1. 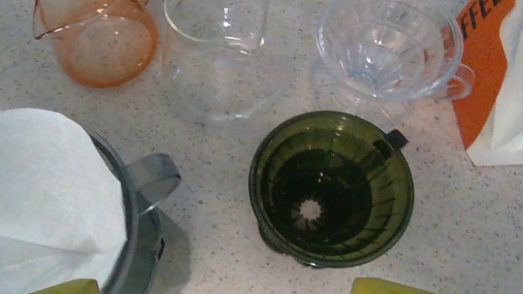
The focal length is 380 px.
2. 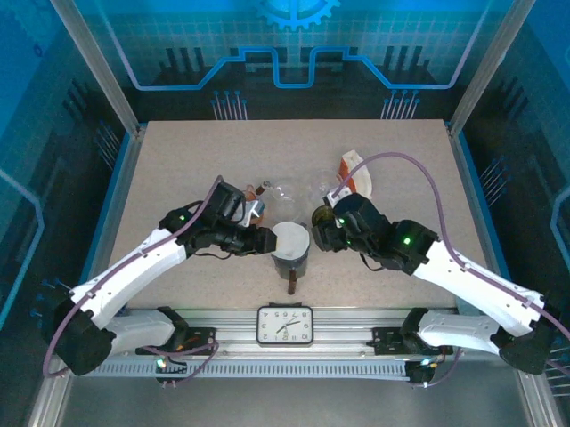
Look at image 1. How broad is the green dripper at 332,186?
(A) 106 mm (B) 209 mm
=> (A)
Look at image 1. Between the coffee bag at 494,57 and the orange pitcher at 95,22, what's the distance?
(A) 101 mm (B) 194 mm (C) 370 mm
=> (C)
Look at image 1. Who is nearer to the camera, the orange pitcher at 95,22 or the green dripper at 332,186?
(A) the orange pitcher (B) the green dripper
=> (B)
